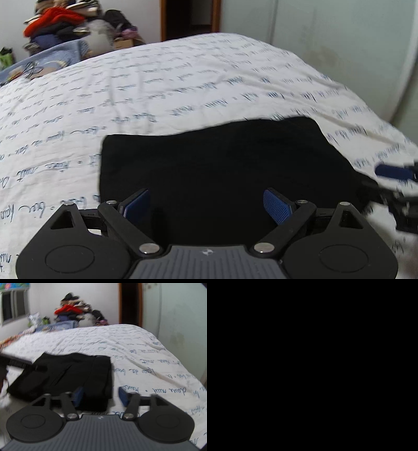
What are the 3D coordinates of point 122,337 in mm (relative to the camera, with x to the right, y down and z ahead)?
(108, -150, 473)

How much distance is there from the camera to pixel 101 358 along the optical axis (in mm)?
274

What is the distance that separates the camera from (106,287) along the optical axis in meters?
2.05

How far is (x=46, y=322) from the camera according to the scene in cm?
243.5

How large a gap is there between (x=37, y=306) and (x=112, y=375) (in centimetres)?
363.4

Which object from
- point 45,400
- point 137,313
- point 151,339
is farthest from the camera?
point 137,313

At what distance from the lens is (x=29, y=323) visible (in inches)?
81.47

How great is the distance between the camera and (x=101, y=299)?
7.480 feet

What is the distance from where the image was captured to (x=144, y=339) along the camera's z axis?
0.41 m

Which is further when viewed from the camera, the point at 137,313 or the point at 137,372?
the point at 137,313

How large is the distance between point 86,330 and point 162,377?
2.084 ft

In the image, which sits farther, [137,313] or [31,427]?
[137,313]

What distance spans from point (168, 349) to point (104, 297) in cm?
246.8

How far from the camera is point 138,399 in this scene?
0.264 feet

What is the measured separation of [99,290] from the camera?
6.925ft

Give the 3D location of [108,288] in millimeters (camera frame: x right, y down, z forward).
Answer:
(192, -2234, 2063)

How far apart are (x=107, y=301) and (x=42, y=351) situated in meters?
2.65

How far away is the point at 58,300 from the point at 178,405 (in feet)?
11.15

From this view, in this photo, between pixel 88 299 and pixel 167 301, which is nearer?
pixel 167 301

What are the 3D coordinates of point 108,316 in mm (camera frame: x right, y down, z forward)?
(200, -1479, 2574)

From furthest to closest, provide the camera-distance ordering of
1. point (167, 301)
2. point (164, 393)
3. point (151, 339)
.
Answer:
point (167, 301)
point (151, 339)
point (164, 393)

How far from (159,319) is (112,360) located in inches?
35.01

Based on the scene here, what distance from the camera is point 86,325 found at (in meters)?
2.15
